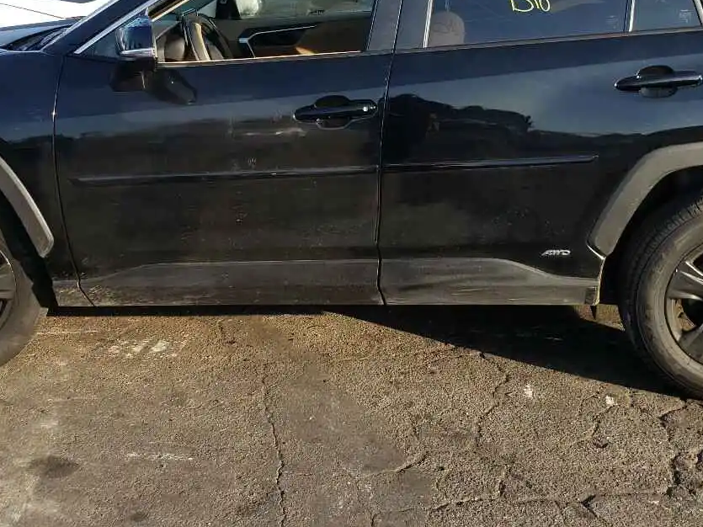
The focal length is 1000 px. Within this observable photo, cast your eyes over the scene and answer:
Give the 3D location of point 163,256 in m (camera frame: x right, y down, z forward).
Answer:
(-0.71, -0.03, 3.81)

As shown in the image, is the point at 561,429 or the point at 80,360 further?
the point at 80,360

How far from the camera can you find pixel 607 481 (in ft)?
10.8

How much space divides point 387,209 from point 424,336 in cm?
95

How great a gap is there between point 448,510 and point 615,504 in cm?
52

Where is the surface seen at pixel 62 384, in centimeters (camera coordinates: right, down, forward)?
(-116, 48, 408)

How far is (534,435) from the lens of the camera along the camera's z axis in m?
3.60

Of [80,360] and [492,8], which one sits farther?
[80,360]

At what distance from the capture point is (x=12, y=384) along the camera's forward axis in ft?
13.4

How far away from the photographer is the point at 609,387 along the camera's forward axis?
393cm

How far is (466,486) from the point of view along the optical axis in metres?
3.30

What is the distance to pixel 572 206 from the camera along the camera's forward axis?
359 centimetres

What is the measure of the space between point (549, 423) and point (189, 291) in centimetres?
143

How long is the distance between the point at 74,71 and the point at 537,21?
1721 millimetres

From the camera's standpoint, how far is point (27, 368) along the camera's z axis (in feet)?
13.8

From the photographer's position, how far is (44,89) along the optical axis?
12.1ft

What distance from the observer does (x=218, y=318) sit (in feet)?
15.3

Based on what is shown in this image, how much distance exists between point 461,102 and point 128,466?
1704 millimetres

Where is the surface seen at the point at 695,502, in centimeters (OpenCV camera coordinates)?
(108, 74, 317)

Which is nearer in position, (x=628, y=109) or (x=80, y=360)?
(x=628, y=109)

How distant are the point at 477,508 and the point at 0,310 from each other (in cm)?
206
